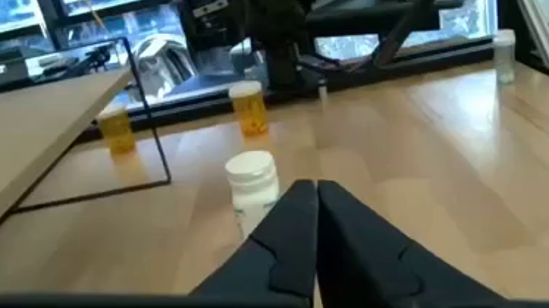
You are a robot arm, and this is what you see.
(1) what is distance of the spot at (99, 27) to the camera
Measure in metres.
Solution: 2.760 m
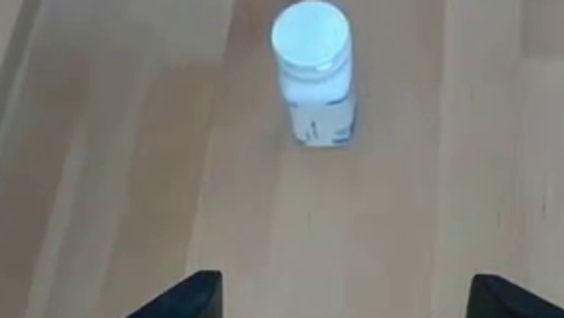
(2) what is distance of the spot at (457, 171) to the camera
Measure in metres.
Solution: 0.370 m
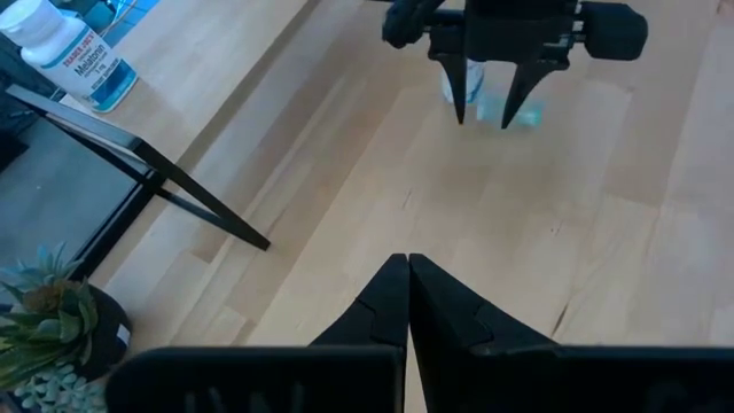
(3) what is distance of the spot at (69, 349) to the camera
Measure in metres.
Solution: 0.316 m
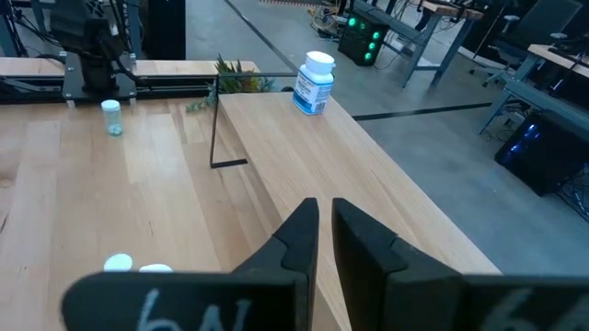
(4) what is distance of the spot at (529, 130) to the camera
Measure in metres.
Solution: 2.470 m
